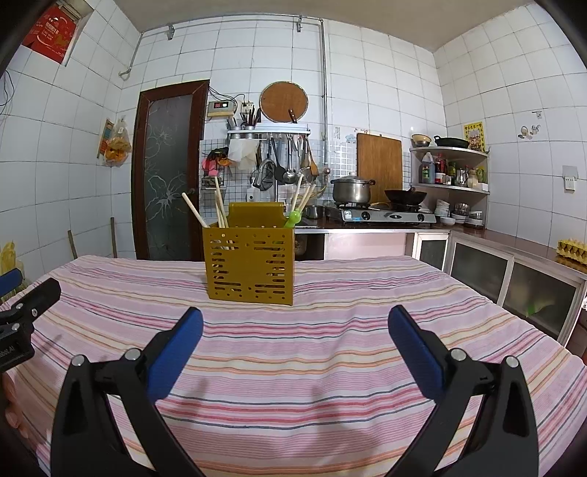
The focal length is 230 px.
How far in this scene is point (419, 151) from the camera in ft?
5.453

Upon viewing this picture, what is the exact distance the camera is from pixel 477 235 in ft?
3.704

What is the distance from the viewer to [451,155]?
1.514m

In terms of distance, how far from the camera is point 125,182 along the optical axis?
1.453 meters

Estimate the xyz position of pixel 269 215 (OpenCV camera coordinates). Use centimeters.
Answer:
(-4.6, -4.7, 42.0)

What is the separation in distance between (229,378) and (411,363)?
0.188 metres

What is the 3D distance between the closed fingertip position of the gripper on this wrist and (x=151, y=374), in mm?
89

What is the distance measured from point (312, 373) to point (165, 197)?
176.9cm

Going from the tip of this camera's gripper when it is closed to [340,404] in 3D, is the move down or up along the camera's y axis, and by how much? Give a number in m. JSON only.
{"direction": "down", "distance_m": 0.113}

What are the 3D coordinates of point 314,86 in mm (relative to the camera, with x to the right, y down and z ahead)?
(162, -1240, 1510)

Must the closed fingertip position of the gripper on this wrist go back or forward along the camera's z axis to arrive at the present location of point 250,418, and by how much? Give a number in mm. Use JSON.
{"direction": "forward", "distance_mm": 19}

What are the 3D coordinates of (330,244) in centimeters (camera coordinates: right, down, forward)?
(19.2, 1.9, 120.1)

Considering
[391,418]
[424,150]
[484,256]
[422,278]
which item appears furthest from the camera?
[424,150]

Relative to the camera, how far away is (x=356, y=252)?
1258 mm

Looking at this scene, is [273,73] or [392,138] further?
[392,138]

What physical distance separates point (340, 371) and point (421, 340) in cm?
16.5

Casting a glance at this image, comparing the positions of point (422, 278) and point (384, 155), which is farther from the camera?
point (384, 155)

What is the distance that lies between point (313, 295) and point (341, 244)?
33.77 inches

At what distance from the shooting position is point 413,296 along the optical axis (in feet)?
1.194

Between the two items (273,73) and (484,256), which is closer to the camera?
(484,256)

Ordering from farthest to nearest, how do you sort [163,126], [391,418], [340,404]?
[163,126] > [340,404] > [391,418]

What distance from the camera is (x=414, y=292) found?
376 millimetres

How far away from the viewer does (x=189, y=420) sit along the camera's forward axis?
0.439 ft

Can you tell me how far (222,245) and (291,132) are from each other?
4.564 ft

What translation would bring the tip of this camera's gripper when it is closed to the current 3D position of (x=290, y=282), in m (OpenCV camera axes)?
(-0.007, 0.032, 0.236)

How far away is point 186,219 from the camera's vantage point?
5.298 ft

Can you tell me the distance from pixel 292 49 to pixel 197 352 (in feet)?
6.922
